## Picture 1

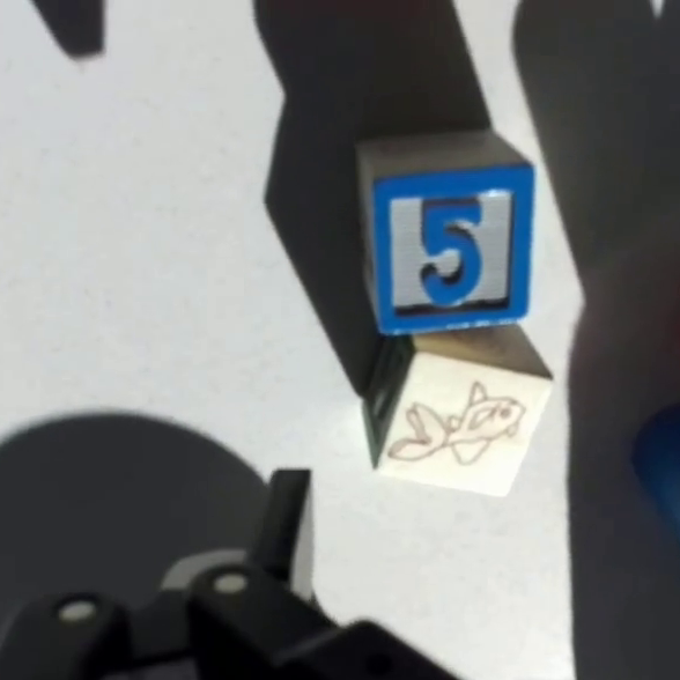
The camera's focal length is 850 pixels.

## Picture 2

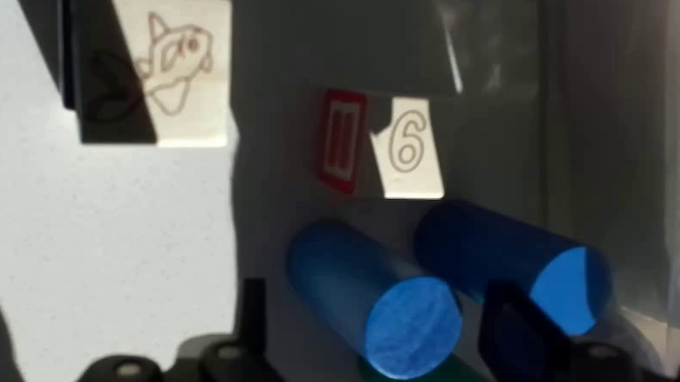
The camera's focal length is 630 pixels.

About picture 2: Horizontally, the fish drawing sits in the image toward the left.
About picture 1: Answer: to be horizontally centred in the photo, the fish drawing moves left.
